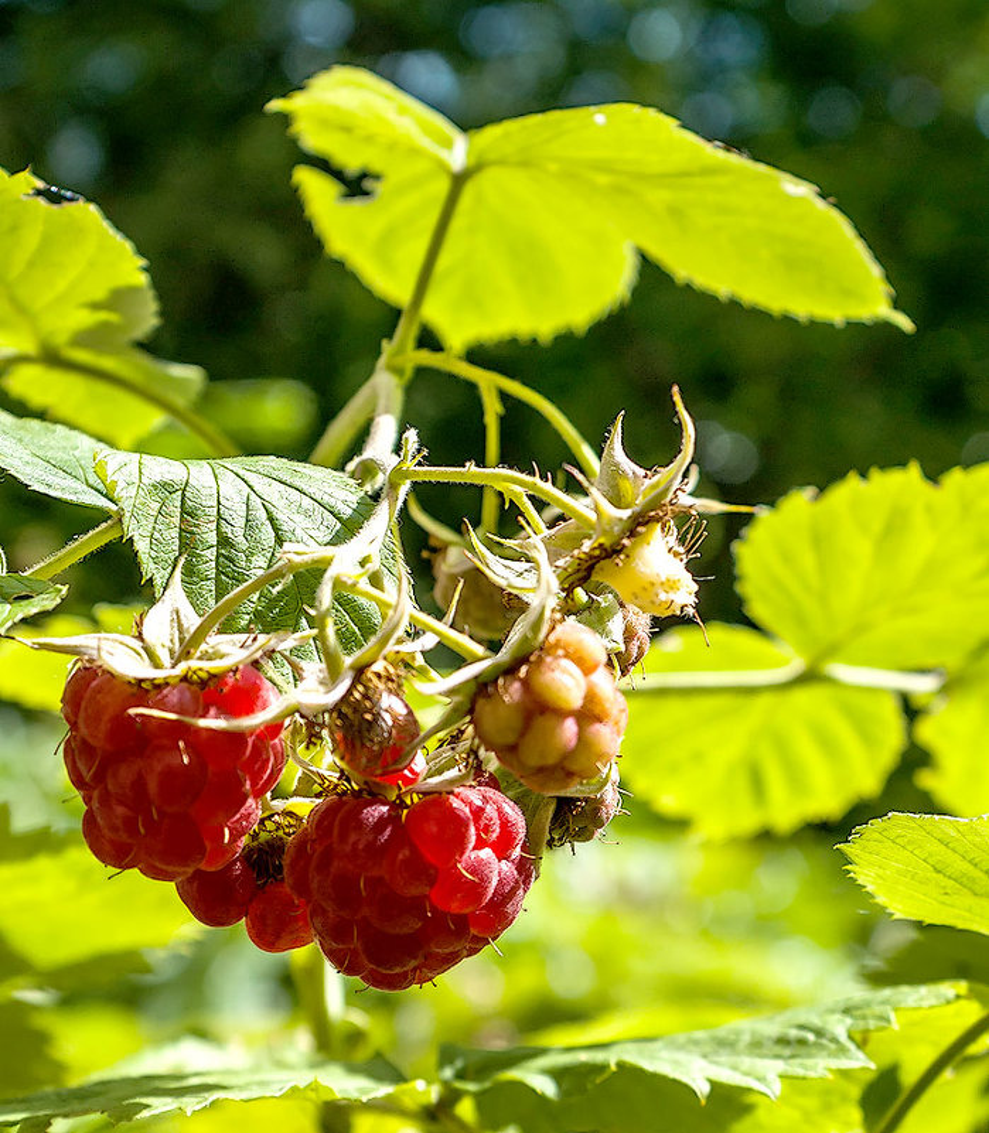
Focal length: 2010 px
How far is the ripe red raspberry near (409, 880) from me, looking through this camera? Use millimetres.
About 124 mm.
The spot at pixel (320, 843) or the spot at pixel (518, 147), farther from camera?
The spot at pixel (518, 147).
Camera-to-spot at pixel (211, 487) range? Use millimetres.
About 135 mm.
how far between the ripe red raspberry near (409, 880) and the spot at pixel (518, 147)
Use millimetres.
About 84 mm.
Is the gap between the camera and the spot at pixel (194, 478) smaller than 300 mm? True or false?
True.
how far away is the spot at pixel (320, 843) from the spot at pixel (211, 487)
Use millimetres.
About 26 mm.
